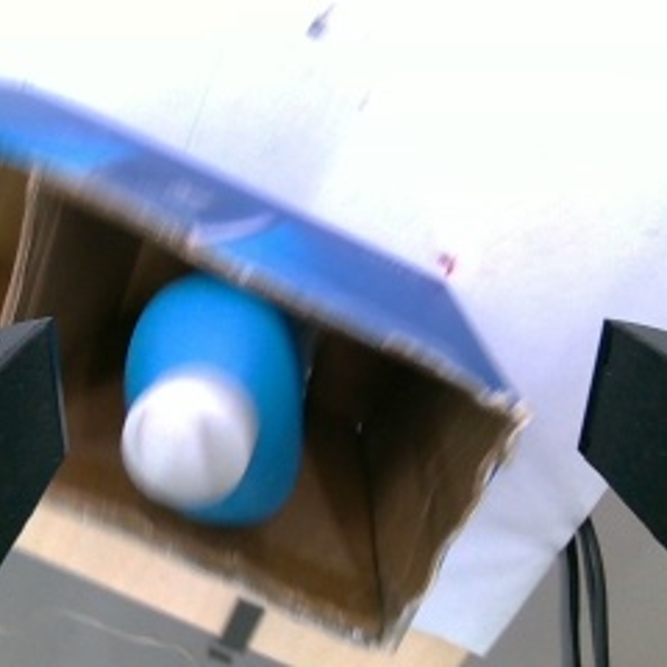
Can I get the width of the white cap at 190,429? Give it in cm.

Best guess: 3.1 cm.

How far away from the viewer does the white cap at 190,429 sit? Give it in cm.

Estimated at 14.0 cm.

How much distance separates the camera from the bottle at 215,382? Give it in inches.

5.8 in from the camera.

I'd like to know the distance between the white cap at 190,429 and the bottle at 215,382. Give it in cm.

Just about 1.4 cm.

